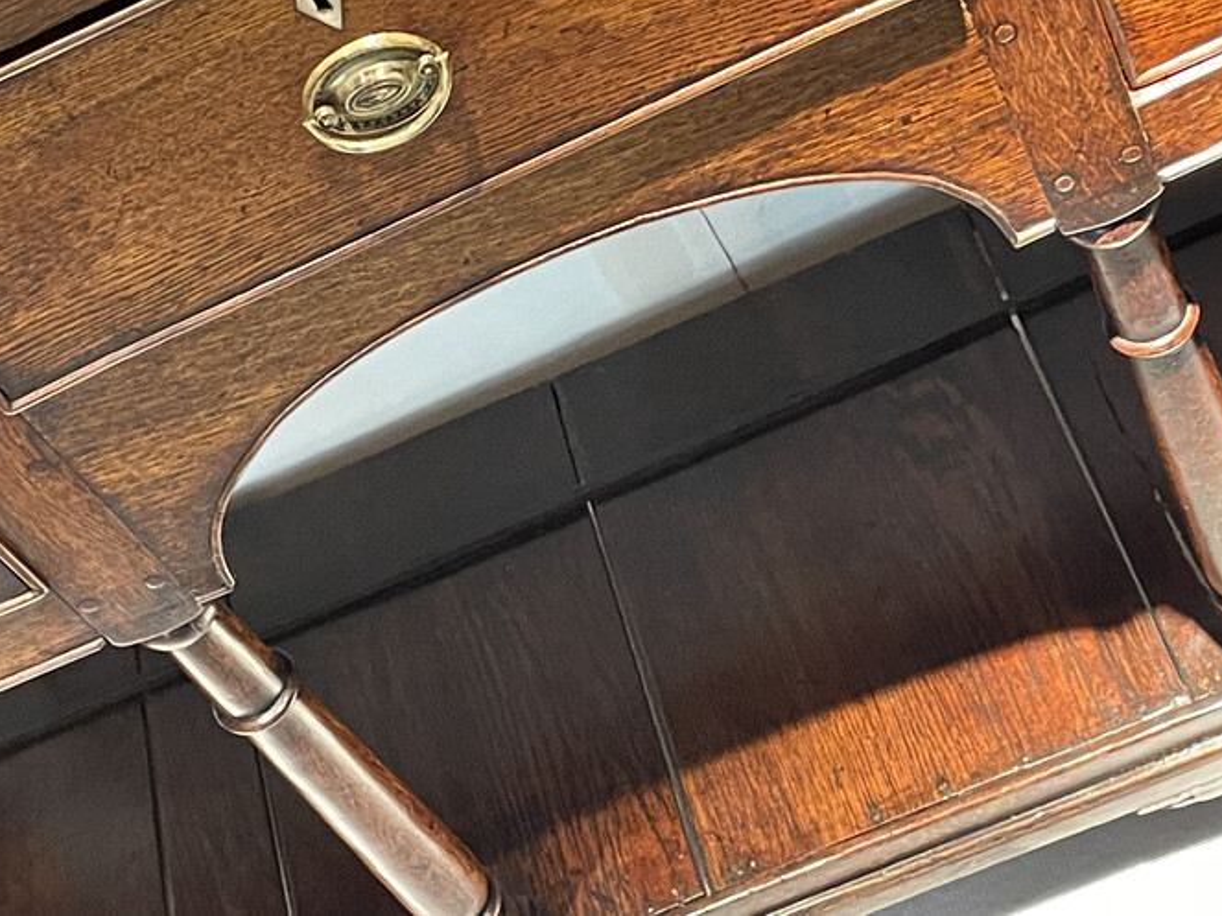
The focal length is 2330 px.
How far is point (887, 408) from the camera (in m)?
1.791
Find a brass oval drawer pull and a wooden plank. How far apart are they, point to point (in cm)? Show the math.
Brass oval drawer pull: at (376, 93), depth: about 110.3 cm
Wooden plank: at (505, 227), depth: about 120.0 cm
Difference in the image plane: about 8.0 cm
Depth difference = 120.0 - 110.3 = 9.7 cm
Straight-line distance = sqrt(difference in the image plane^2 + depth difference^2) = sqrt(8.0^2 + 9.7^2) = 12.6 cm
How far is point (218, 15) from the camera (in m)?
1.062
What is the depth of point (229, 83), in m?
1.086
